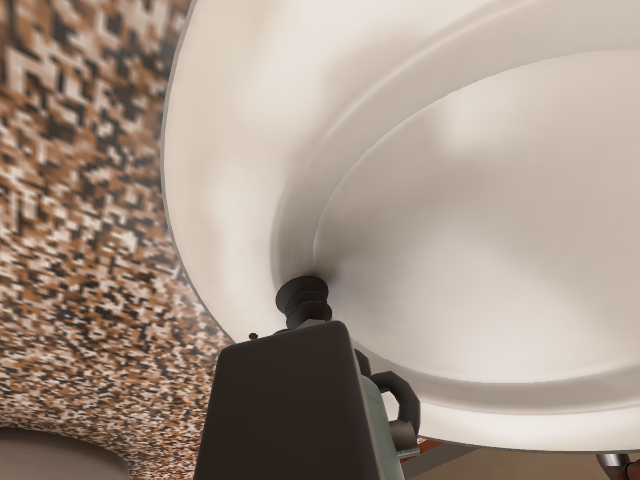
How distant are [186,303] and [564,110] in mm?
172

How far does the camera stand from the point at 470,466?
3.235m

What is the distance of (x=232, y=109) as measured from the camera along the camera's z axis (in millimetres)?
75

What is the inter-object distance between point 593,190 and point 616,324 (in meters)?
0.068

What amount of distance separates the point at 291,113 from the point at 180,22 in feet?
0.150

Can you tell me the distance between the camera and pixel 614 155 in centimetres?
7.5

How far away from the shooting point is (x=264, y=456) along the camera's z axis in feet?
0.153

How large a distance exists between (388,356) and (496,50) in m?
0.140

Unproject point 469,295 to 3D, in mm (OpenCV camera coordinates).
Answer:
(62, 23, 116)

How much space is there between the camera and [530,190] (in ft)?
0.279

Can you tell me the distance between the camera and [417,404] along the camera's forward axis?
0.081 meters

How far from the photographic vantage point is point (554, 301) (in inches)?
4.31

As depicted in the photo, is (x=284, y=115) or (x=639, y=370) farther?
(x=639, y=370)

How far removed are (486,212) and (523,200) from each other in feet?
0.035

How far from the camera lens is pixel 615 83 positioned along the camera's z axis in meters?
0.066

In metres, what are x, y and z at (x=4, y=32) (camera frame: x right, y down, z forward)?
(-0.091, -0.060, 0.080)

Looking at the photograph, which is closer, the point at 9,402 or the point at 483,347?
the point at 483,347

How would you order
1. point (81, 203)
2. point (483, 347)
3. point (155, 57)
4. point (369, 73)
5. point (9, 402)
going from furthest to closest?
1. point (9, 402)
2. point (483, 347)
3. point (81, 203)
4. point (155, 57)
5. point (369, 73)

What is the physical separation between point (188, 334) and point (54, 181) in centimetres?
10.3

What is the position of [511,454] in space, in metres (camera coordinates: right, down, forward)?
(2.037, 2.281, 2.951)

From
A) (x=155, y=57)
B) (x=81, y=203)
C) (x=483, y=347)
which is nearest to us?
(x=155, y=57)

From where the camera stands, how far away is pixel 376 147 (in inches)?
3.35

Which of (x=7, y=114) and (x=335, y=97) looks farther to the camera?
(x=7, y=114)
